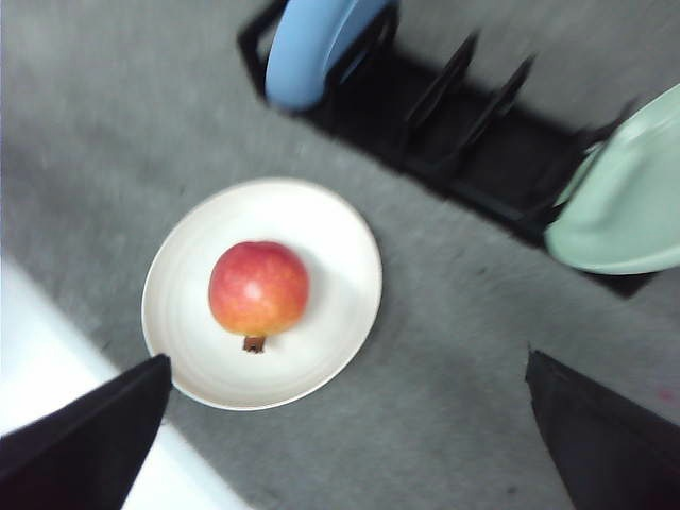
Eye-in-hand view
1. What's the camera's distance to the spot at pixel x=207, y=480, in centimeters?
~36 cm.
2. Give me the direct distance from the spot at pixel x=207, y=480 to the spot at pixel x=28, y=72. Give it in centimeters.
~52 cm.
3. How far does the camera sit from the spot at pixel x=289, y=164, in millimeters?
~481 mm.
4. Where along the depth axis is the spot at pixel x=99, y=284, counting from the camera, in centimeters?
~45 cm.
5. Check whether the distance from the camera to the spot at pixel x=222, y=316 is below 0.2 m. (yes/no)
No.
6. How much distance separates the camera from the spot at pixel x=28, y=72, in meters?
~0.58 m.
